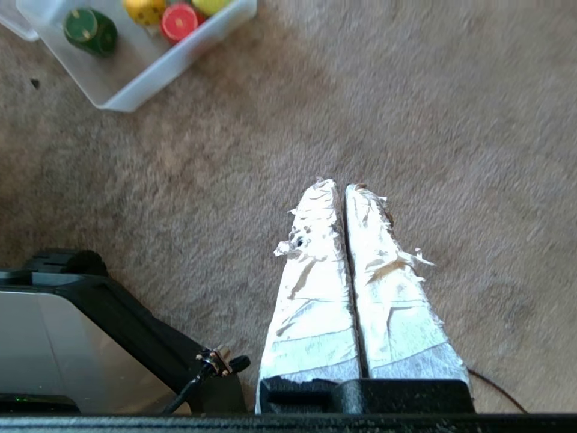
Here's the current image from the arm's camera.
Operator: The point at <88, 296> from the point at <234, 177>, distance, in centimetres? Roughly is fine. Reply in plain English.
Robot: Approximately 28 cm.
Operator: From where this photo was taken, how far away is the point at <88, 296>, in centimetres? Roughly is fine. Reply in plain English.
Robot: Maybe 36 cm.
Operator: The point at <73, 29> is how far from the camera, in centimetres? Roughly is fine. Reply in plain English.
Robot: The depth is 53 cm.
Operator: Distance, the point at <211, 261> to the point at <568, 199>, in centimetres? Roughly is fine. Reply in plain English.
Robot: About 55 cm, straight-line.
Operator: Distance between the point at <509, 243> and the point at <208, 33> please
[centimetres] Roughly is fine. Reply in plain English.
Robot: Roughly 53 cm.
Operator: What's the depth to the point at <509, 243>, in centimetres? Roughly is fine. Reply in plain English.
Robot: Maybe 57 cm.
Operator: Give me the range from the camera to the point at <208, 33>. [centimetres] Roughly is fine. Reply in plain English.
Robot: The depth is 52 cm.
